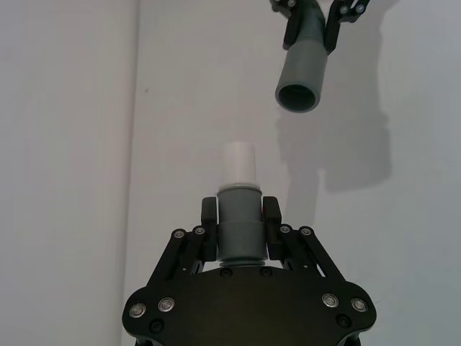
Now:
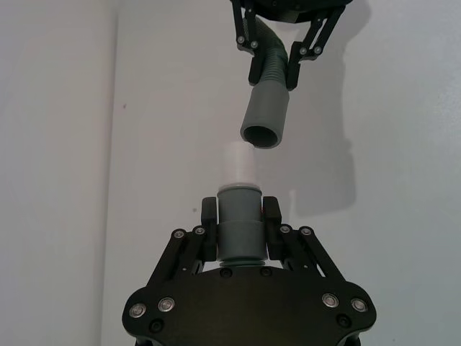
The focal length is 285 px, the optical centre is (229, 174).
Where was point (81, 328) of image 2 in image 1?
[108, 298]
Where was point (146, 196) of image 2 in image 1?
[171, 172]
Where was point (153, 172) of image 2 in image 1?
[178, 149]
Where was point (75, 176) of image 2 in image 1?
[100, 152]
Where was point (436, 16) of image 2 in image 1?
out of view
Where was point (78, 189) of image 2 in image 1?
[104, 165]
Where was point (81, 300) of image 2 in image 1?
[107, 271]
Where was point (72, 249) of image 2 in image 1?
[98, 223]
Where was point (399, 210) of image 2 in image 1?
[436, 188]
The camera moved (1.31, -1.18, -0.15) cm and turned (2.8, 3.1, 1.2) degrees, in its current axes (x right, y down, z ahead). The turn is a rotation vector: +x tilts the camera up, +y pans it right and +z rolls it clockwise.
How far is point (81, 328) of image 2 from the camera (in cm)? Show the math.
In image 1: (108, 298)
Lens distortion: small
With the camera's turn undone = (108, 298) rotated by (-2.8, -3.1, -1.2) degrees = (89, 321)
Shift in x = 89 - 81 = 8 px, too small to triangulate
Depth by eye ~ 42.1 cm
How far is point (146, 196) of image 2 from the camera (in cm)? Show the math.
In image 1: (171, 172)
Lens distortion: small
With the camera's turn undone = (171, 172) rotated by (-2.8, -3.1, -1.2) degrees = (155, 187)
Shift in x = 155 - 146 = 9 px, too small to triangulate
Depth by eye ~ 41.0 cm
